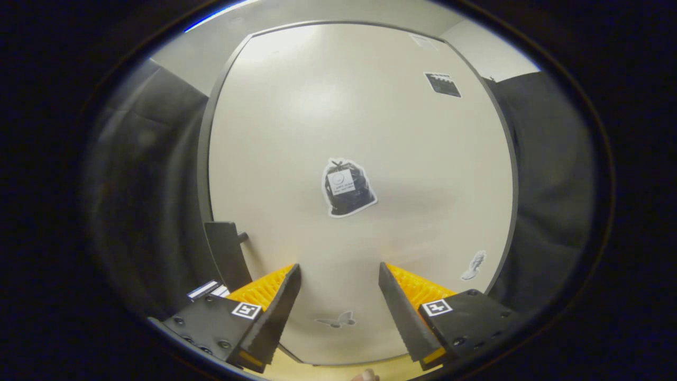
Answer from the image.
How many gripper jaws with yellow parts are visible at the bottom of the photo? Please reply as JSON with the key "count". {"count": 2}
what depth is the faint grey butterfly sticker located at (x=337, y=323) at about 147 millimeters
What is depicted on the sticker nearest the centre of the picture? A black tied bag
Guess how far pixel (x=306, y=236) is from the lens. about 141 millimeters
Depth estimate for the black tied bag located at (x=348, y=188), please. about 138 millimeters
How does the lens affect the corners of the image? They are darkened to black
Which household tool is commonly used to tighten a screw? A screwdriver
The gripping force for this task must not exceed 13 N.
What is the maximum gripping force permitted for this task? 13 N
